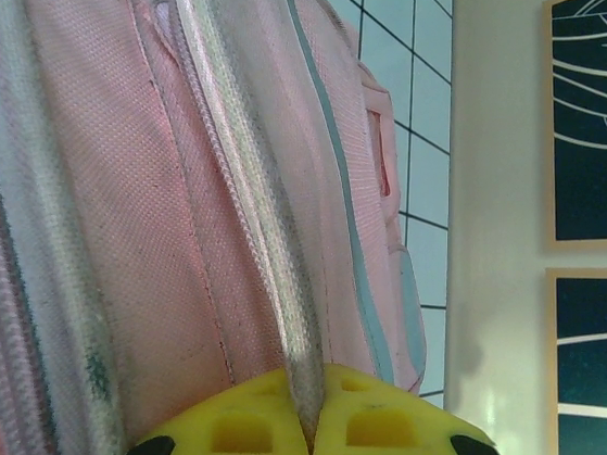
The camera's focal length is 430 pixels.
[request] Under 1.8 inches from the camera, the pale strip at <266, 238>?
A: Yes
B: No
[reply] B
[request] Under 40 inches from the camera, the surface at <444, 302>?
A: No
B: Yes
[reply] B
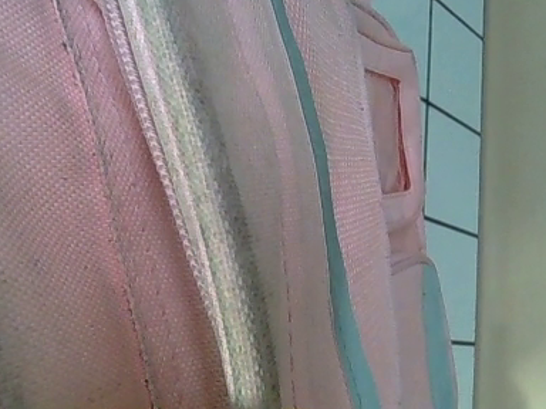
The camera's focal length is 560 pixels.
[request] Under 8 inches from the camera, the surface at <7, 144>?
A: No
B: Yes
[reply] B
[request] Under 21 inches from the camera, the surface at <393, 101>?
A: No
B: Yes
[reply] B
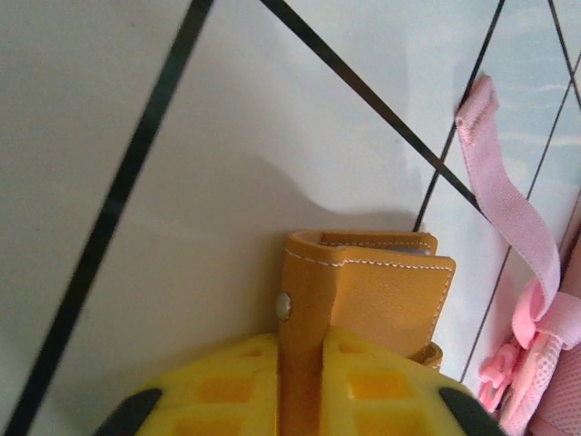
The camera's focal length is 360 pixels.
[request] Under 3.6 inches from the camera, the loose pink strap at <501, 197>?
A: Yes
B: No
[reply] B
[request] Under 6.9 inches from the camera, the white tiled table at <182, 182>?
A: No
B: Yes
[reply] B
